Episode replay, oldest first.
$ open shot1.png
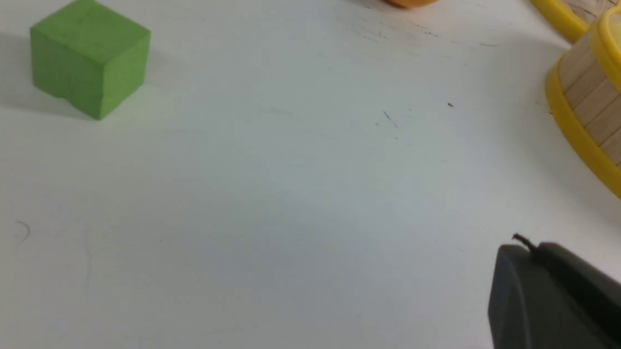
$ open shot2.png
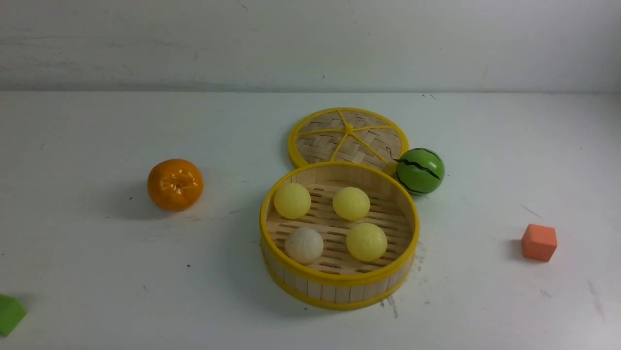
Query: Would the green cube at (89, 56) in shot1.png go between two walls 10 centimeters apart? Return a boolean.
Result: true
